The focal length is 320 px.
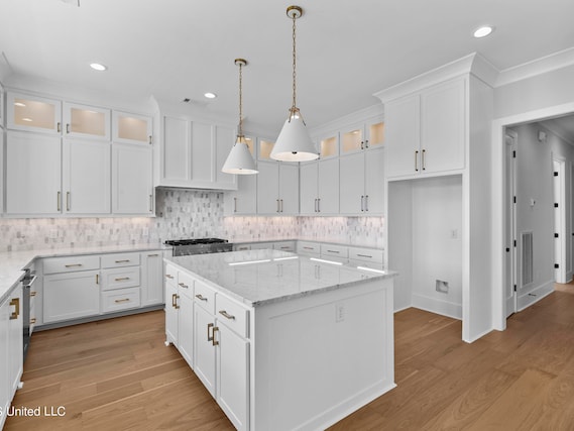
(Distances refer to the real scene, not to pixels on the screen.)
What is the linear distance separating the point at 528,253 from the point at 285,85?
3830mm

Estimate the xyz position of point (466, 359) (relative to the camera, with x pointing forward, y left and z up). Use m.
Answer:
(2.72, -1.55, -1.25)

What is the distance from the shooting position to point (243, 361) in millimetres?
1703

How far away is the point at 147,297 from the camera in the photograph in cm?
414

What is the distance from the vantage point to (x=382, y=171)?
4.25 metres

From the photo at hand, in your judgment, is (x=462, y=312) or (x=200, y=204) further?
(x=200, y=204)

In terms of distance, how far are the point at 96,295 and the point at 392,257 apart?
11.6 feet

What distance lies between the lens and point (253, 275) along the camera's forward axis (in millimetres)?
2179

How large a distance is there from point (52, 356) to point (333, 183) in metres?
3.92

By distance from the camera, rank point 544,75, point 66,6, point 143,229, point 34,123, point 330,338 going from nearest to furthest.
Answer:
point 330,338 → point 66,6 → point 544,75 → point 34,123 → point 143,229

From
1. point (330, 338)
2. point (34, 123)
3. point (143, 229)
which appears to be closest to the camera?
point (330, 338)

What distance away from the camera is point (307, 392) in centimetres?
183

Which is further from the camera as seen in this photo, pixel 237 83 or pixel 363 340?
pixel 237 83

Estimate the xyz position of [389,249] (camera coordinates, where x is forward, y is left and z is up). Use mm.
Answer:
(3881, -1264, -420)

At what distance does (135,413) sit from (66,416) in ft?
1.41

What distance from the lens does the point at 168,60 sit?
3.10 metres

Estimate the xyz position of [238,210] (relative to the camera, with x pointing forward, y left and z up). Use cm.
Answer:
(513, 76, 8)

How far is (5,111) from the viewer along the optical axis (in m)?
3.51

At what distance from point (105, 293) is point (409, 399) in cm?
344

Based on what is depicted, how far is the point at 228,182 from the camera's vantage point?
486 centimetres

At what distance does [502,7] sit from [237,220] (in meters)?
4.31

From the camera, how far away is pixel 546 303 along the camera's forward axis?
166 inches

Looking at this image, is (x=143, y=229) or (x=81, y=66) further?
(x=143, y=229)
